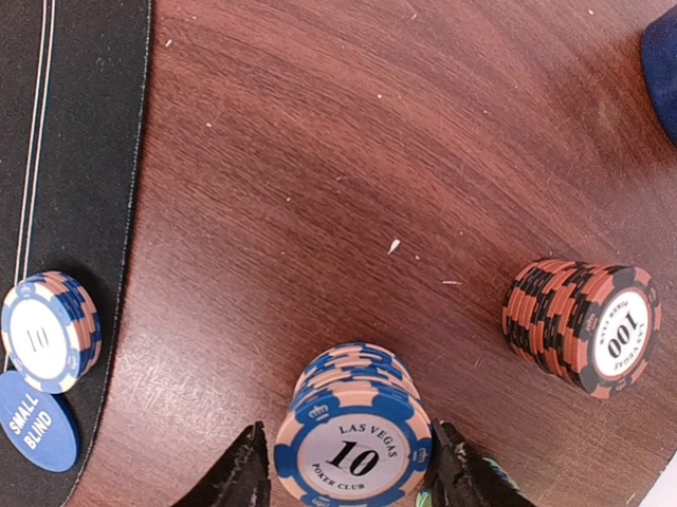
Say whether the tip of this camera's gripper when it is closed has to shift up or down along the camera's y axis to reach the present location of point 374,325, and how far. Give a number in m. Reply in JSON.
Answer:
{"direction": "up", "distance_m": 0.030}

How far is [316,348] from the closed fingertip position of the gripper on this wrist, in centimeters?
3.3

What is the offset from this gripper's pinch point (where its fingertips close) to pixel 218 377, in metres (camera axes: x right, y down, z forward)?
(-0.044, -0.012, 0.019)

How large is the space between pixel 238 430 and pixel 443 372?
0.075m

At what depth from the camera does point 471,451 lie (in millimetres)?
72

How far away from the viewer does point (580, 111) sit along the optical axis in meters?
0.118

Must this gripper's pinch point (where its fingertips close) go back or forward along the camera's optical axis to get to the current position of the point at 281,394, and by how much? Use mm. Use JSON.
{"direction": "forward", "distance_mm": 21}

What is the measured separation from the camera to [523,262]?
4.66 inches

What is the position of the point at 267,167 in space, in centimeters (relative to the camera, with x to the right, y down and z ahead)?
(-2.4, -2.6, 10.8)

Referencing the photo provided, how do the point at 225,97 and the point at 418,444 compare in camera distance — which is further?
the point at 225,97

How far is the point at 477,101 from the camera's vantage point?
0.372 ft

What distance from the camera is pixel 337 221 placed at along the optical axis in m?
0.111

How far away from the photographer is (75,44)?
9.6 centimetres

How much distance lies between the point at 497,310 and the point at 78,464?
0.595 feet

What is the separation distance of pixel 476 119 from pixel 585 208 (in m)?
0.058

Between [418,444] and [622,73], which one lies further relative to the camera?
[622,73]

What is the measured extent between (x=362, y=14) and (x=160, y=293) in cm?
11.8

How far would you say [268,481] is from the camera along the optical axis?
8.9 cm

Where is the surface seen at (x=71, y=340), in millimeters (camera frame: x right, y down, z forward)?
(-87, 29, 89)

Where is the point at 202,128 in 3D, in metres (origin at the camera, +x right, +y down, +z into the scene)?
(-0.046, -0.040, 0.106)

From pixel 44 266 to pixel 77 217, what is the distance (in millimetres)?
25

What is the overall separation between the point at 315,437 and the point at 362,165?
8.0cm

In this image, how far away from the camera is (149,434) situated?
109mm

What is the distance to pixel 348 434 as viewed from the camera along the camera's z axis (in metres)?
0.078
